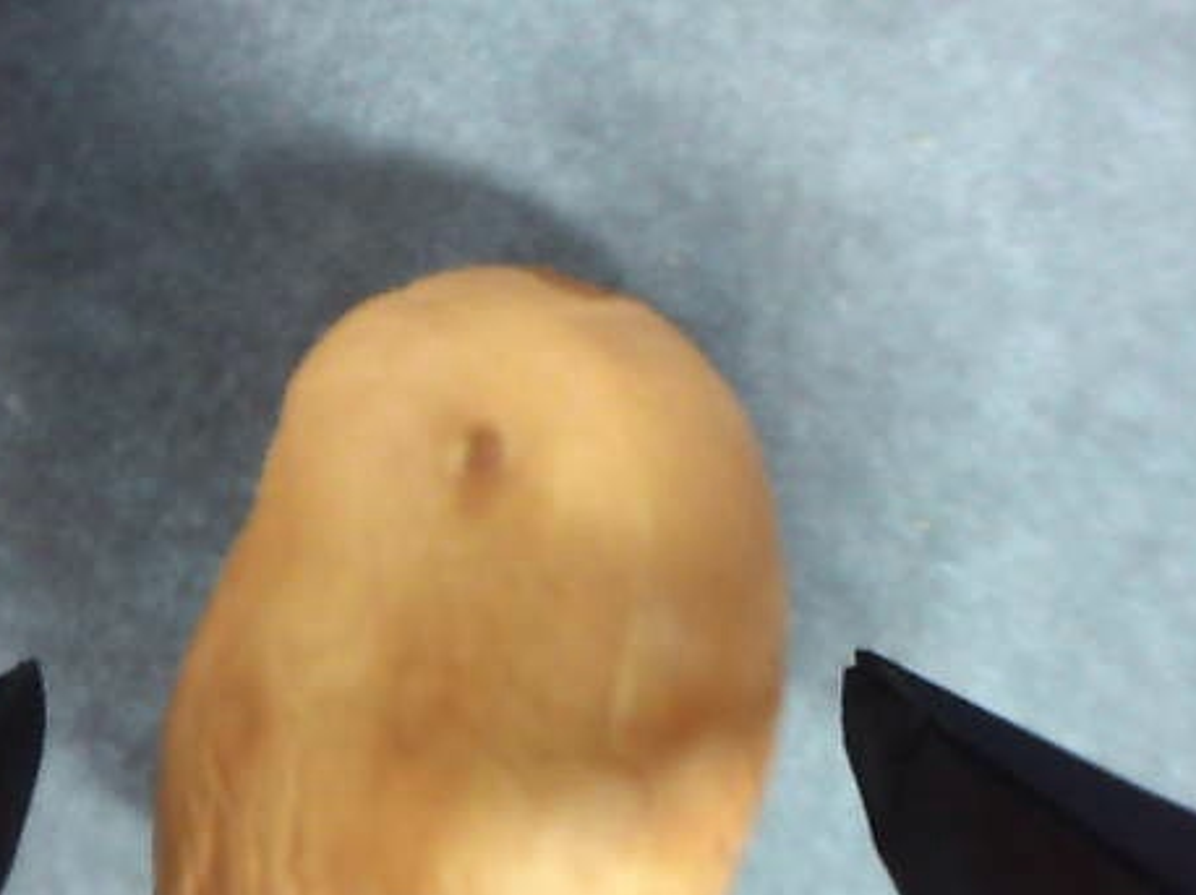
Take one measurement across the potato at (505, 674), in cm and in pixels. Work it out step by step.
Actual size ≈ 5.7 cm
Edges: (178, 674), (784, 674)
Size in the image = 784 - 178 = 606 px
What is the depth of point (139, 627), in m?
0.152
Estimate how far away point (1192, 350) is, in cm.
14.5
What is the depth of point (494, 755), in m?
0.098
